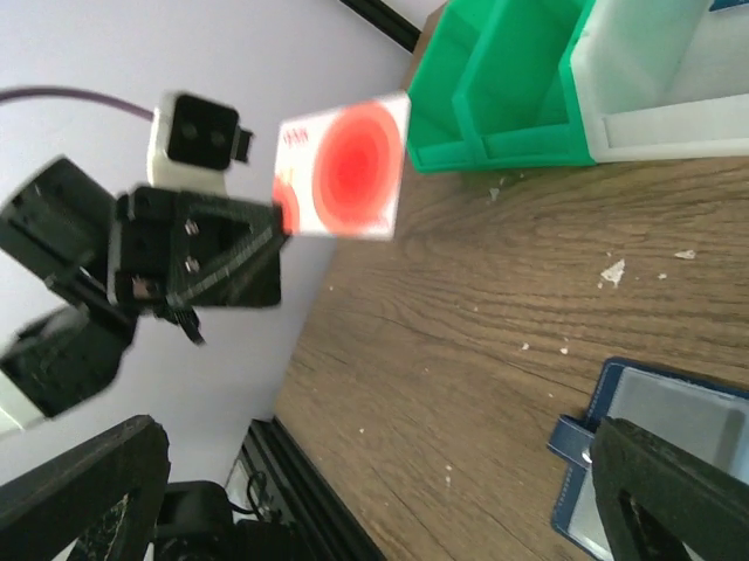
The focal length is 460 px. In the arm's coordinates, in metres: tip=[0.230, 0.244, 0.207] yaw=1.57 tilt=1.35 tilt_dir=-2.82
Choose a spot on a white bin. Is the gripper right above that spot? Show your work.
White bin: pixel (659, 64)
Where the gripper would land: right of the picture
Error right in the picture ≈ 0.082 m (measured parallel to the ground, though from here the point appears left of the landing spot)
Error up in the picture ≈ 0.264 m
Picture right, in the arm's axes = (cos(yaw), sin(yaw)) = (cos(1.57), sin(1.57)) = (0.001, 1.000)
Picture up, in the arm's axes = (-sin(yaw), cos(yaw)) = (-1.000, 0.001)
Move = error right × picture right + error up × picture up = 0.082 × (0.001, 1.000) + 0.264 × (-1.000, 0.001) = (-0.264, 0.082) m
Target = tip + move = (0.230, 0.244) + (-0.264, 0.082) = (-0.034, 0.326) m
Length of the move = √((-0.264)² + 0.082²) = 0.276 m
Lined up (within 0.02 m)? 0.276 ≥ 0.02, so no
